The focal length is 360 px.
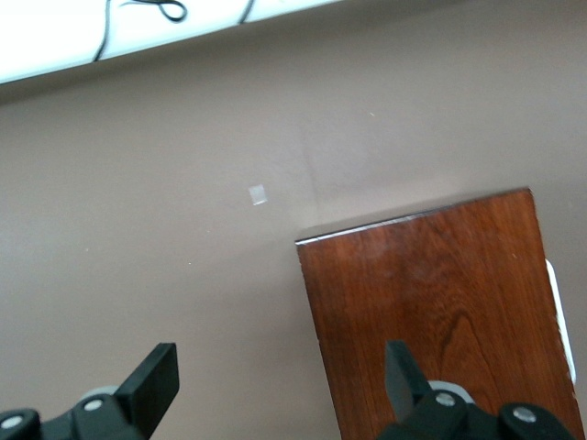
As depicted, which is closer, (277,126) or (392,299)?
(392,299)

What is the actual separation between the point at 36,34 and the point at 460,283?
0.723 metres

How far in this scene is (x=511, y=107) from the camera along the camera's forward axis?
1.865ft

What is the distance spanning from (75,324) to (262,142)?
0.455 metres

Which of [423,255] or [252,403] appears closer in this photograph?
[423,255]

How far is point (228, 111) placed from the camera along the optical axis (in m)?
0.591

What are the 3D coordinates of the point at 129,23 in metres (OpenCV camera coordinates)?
(-0.269, -0.324, 0.568)

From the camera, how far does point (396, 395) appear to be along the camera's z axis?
0.448ft

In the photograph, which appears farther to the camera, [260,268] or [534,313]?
[260,268]

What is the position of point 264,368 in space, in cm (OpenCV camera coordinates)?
(-5.4, 24.7, 60.3)

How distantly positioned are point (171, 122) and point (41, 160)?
239mm

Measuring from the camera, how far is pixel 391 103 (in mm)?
578

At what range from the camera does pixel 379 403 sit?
38.3 cm

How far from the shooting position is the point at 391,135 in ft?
1.902

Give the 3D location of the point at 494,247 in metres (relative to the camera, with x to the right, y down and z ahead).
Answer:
(0.210, 0.024, 0.373)

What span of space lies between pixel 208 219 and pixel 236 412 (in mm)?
334

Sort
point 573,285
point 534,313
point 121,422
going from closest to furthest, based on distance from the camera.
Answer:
point 121,422
point 534,313
point 573,285

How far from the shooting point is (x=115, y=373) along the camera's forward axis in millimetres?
617

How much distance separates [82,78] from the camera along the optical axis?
1.979ft

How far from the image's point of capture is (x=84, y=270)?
61.4cm

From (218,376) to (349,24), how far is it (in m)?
0.629

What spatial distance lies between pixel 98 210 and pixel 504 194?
608 millimetres

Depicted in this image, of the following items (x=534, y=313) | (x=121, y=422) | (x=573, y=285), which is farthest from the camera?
(x=573, y=285)
